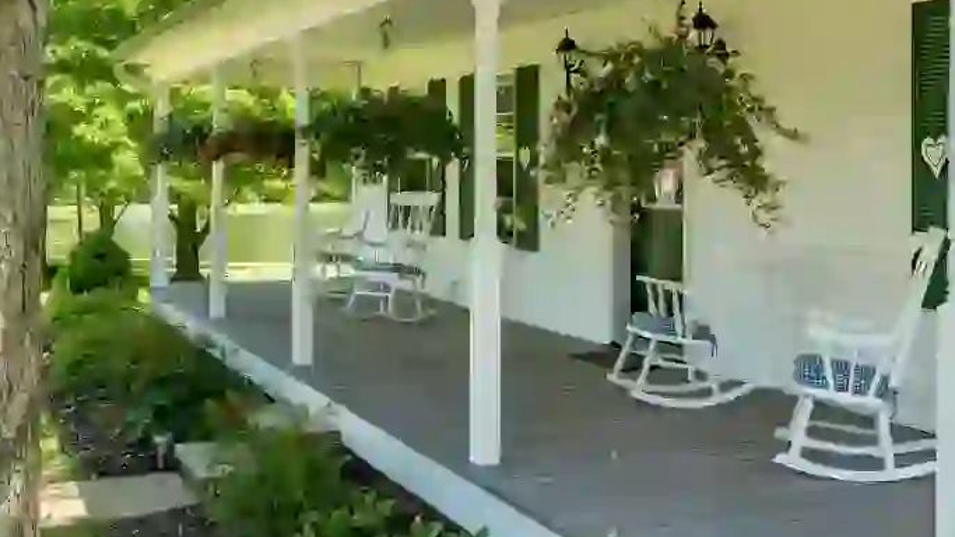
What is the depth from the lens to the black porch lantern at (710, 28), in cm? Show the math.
Edge pixels: (697, 4), (723, 60)
Actual size across the view ~ 33.9 cm
Size in the image = sqrt((723 - 697)**2 + (60 - 4)**2) = 62 px
Focal length ~ 1280 px
Depth = focal length * actual size / size in the image = 1280 * 33.9 / 62 = 699.9 cm
